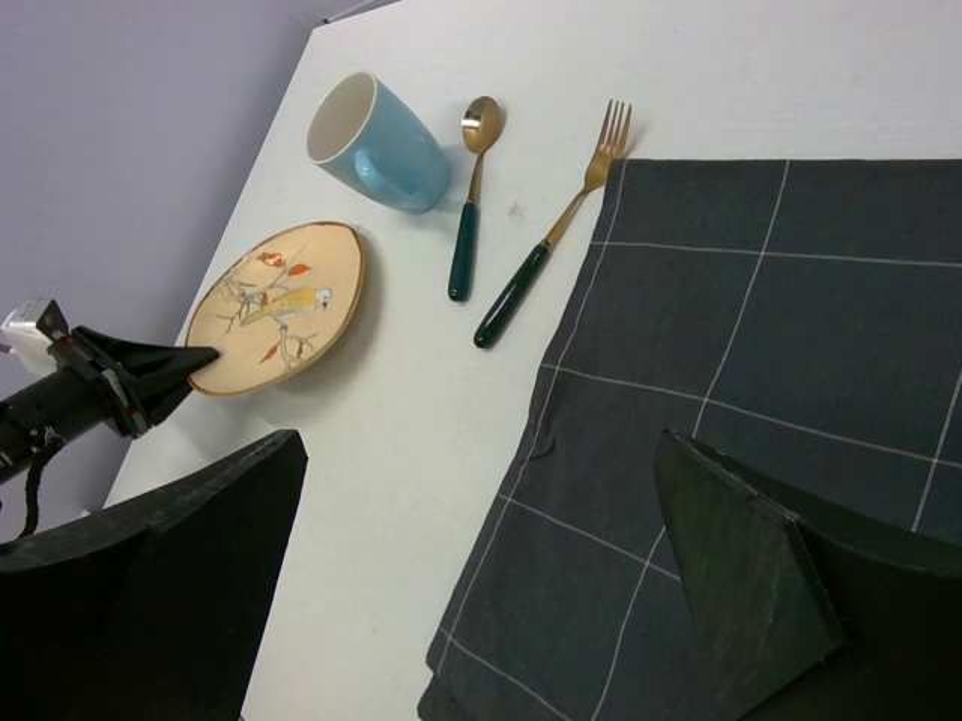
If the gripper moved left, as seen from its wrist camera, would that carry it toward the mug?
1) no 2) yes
2)

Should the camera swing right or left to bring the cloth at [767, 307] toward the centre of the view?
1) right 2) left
1)

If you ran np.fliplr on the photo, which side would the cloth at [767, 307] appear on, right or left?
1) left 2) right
1)

